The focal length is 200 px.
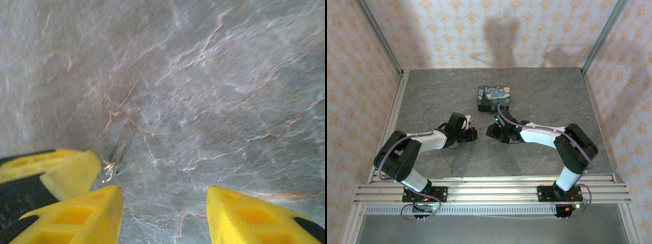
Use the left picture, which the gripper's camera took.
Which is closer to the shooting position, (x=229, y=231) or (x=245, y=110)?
(x=229, y=231)

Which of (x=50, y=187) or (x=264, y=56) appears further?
(x=50, y=187)

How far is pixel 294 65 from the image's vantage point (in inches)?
3.44

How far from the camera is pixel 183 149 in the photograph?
0.128 meters

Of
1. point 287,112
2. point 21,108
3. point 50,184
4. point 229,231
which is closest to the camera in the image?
point 229,231

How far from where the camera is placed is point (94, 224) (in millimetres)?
61

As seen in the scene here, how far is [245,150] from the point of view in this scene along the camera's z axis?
106 millimetres

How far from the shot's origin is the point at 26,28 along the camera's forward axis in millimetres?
216

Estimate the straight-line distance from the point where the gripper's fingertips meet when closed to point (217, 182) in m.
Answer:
0.041

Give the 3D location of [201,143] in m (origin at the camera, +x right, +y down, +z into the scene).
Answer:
(0.023, 0.014, 0.120)

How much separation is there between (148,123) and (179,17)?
0.070 m

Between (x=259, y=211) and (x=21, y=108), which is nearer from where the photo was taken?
(x=259, y=211)

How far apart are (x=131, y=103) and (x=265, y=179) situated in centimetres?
9.9

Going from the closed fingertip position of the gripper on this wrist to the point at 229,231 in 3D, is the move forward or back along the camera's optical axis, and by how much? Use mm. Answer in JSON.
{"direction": "back", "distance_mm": 30}

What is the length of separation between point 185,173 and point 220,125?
0.139 feet

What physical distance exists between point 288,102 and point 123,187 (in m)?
0.139

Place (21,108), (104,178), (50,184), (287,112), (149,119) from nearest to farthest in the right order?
(287,112) < (50,184) < (149,119) < (104,178) < (21,108)

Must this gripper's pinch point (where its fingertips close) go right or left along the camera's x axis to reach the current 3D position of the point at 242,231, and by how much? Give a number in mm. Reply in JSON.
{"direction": "right", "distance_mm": 22}

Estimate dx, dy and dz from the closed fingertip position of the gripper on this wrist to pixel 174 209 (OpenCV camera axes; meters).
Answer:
(0.007, 0.028, 0.048)

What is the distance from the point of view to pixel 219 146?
0.114 meters

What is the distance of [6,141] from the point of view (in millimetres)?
317

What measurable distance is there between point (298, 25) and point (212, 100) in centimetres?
5.1

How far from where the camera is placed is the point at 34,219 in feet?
0.203

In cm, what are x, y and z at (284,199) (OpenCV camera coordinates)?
(6.1, 4.0, 9.9)

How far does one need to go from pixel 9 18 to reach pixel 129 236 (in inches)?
10.93

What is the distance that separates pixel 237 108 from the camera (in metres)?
0.105

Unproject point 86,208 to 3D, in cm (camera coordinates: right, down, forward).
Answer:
(-2.8, 3.1, 7.0)
